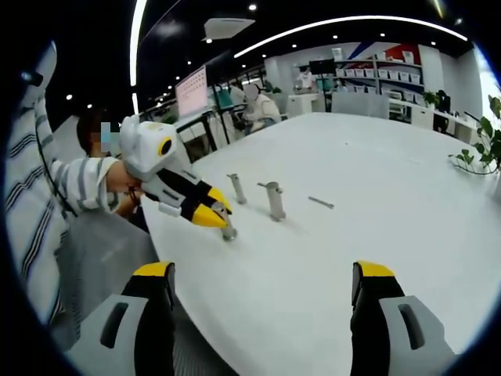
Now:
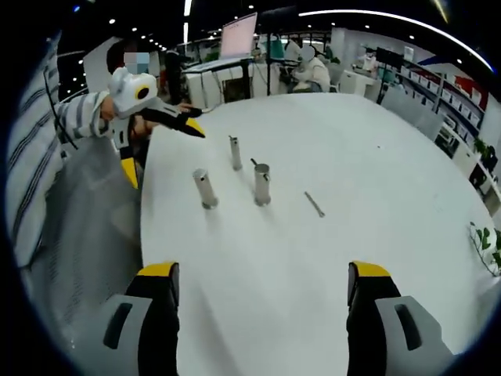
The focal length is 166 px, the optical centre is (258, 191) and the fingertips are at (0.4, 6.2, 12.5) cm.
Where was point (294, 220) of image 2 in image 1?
[312, 220]
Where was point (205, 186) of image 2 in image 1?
[225, 218]
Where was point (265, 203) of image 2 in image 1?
[282, 217]
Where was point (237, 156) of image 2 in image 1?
[240, 191]
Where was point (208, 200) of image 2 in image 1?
[227, 232]
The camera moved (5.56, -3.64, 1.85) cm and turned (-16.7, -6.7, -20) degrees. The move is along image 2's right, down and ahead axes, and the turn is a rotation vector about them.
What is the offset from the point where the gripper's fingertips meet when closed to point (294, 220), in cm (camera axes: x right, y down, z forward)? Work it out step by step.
In image 1: (312, 220)
Lens distortion: small
Without the rotation = (312, 220) rotated by (16.7, 6.7, 20) degrees = (327, 193)
Disparity in x = 327 - 294 = 33 px
Pixels from centre = 327 - 258 = 69 px
Depth = (focal length · move right - pixels from centre · move ahead) / disparity = (166 · 5.56 - 69 · 1.85) / 33 = (922.96 - 127.65) / 33 = 795.31 / 33 = 24.1 cm
Right of the camera = (x - centre x) · depth / focal length = (294 - 258) · 24.1 / 166 = 5.2 cm
Down from the camera = (y - centre y) · depth / focal length = (220 - 191) · 24.1 / 166 = 4.2 cm
Offset = (right, down, depth) - fingertips = (5.2, 4.2, 24.1) - (0.4, 6.2, 12.5) = (4.8, -2.0, 11.6) cm
Between the fingers? no
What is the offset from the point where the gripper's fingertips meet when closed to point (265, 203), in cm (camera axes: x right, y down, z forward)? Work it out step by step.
In image 1: (282, 217)
Lens distortion: small
Without the rotation = (282, 217) rotated by (16.7, 6.7, 20) degrees = (300, 179)
Disparity in x = 300 - 265 = 35 px
Pixels from centre = 300 - 258 = 42 px
Depth = (focal length · move right - pixels from centre · move ahead) / disparity = (166 · 5.56 - 42 · 1.85) / 35 = (922.96 - 77.7) / 35 = 845.26 / 35 = 24.2 cm
Right of the camera = (x - centre x) · depth / focal length = (265 - 258) · 24.2 / 166 = 1.0 cm
Down from the camera = (y - centre y) · depth / focal length = (203 - 191) · 24.2 / 166 = 1.7 cm
Offset = (right, down, depth) - fingertips = (1.0, 1.7, 24.2) - (0.4, 6.2, 12.5) = (0.6, -4.5, 11.7) cm
Between the fingers? no
